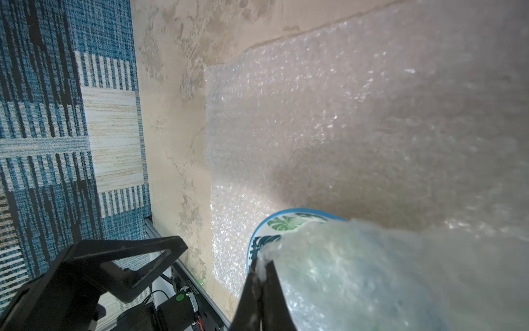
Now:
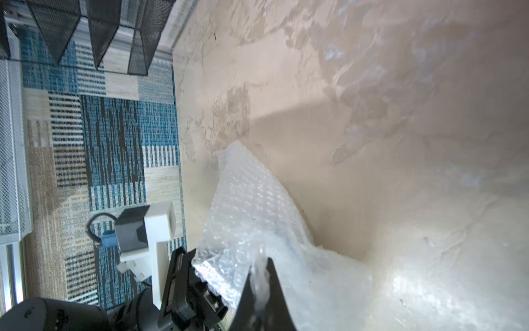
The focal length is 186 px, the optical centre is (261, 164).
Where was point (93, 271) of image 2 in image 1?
[10, 223]
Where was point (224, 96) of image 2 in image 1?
out of view
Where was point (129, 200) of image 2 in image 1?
[59, 130]
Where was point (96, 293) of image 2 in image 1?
[18, 250]
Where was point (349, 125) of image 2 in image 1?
out of view
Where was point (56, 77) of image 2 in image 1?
out of view
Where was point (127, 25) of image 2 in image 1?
out of view
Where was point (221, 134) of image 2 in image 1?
[212, 24]
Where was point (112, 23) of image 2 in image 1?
out of view
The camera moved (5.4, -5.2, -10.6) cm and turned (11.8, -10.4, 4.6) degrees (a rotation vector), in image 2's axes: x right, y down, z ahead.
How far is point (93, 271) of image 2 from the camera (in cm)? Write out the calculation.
Match in image 1: (10, 223)
Lens distortion: small, but non-square pixels can throw off triangulation
Depth ≈ 56.0 cm
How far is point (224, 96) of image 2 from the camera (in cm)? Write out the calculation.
Match in image 1: out of view, so can't triangulate
Depth ≈ 35.3 cm
